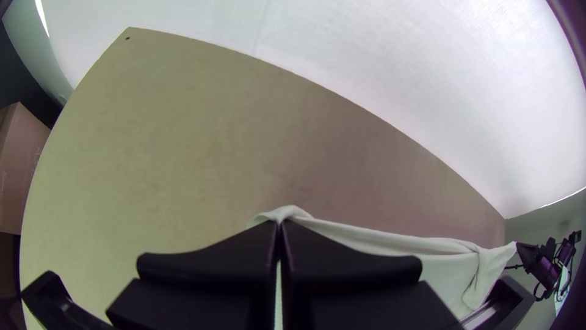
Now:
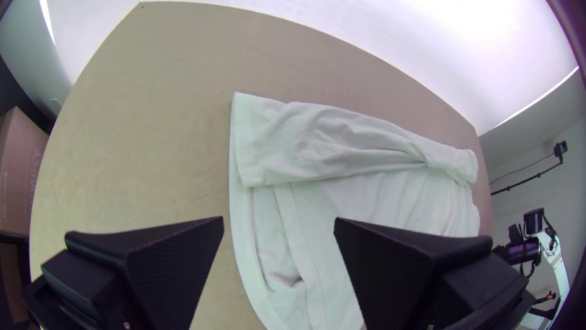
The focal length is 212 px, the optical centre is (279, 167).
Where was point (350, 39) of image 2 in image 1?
[417, 132]
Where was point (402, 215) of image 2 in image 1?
out of view
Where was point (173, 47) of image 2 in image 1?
[147, 150]
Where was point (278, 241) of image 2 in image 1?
out of view
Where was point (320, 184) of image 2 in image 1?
out of view
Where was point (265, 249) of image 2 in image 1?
out of view
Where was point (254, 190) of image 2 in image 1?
out of view
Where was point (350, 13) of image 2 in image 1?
[429, 100]
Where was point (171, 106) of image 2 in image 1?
hidden
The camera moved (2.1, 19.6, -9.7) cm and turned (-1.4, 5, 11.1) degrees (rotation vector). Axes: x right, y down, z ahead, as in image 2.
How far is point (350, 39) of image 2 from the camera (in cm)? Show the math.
Same point in image 1: (417, 132)
Lens distortion: too large to triangulate
Depth by eye ~ 41.4 cm
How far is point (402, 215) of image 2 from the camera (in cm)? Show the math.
Same point in image 1: out of view, so can't triangulate
Depth by eye ~ 29.1 cm
